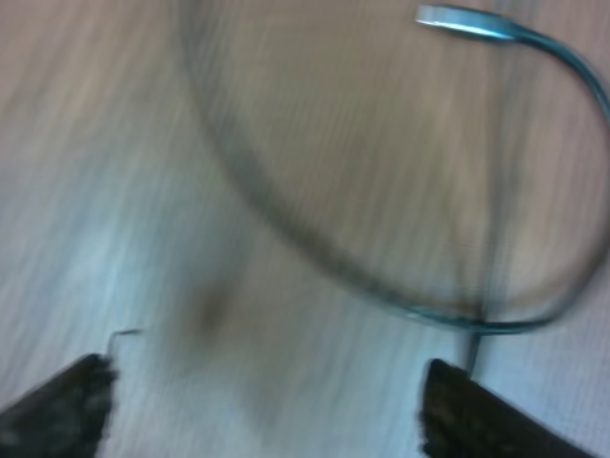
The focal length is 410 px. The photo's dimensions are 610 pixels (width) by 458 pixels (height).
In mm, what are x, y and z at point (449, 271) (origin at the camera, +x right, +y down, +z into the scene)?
(61, 18, 179)

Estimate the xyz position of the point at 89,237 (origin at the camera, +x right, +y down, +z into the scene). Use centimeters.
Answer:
(-8.5, 0.3, 15.5)

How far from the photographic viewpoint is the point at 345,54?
0.173 metres

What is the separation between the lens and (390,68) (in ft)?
0.576

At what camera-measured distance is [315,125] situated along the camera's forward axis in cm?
17.0

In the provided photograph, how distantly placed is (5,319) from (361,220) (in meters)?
0.146

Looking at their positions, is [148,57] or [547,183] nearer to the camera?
[148,57]

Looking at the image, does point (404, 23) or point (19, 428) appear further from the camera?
point (404, 23)

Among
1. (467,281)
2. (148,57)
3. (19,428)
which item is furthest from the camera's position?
(467,281)

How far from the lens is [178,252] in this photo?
0.528ft

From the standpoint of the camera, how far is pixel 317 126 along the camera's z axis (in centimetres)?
17.0

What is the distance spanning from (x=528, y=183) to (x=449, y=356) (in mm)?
82

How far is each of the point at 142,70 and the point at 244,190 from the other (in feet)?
0.205

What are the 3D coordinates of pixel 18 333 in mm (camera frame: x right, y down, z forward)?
(-111, 41, 151)

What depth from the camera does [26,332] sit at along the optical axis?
151mm

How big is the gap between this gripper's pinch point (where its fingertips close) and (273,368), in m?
0.076

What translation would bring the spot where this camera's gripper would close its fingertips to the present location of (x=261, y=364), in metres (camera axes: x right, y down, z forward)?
(-0.010, 0.020, 0.071)

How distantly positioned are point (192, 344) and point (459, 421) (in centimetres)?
11.0

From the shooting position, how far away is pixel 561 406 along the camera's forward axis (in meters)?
0.187

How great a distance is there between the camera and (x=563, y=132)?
0.618 ft

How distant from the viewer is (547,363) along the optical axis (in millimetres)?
186

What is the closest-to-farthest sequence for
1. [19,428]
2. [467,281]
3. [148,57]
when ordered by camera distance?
[19,428], [148,57], [467,281]

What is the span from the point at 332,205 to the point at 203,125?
6.1 centimetres

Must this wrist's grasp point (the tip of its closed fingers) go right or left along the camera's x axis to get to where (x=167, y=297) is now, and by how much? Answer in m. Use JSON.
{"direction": "left", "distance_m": 0.047}

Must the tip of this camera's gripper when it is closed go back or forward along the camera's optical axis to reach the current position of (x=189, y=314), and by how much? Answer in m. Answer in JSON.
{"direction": "forward", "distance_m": 0.067}

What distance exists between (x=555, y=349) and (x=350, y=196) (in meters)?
0.113

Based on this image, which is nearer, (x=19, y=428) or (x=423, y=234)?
(x=19, y=428)
